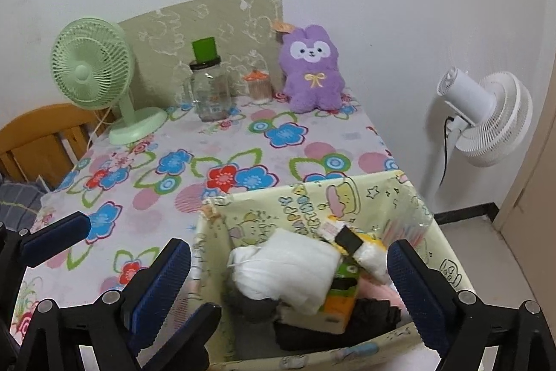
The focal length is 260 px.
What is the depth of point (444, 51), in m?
0.618
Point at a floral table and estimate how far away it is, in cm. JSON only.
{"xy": [154, 201], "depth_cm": 38.0}
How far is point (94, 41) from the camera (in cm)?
36.0
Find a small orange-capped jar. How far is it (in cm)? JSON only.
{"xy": [258, 87], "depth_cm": 59.9}
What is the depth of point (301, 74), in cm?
54.2
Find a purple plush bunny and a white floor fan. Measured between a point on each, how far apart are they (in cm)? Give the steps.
Purple plush bunny: at (311, 68), depth: about 53.7 cm
White floor fan: at (486, 116), depth: about 52.8 cm
Offset in the image plane: about 46.8 cm
Depth offset = 53.7 - 52.8 = 0.9 cm
Total distance = sqrt(offset in the image plane^2 + depth offset^2) = sqrt(46.8^2 + 0.9^2) = 46.8 cm
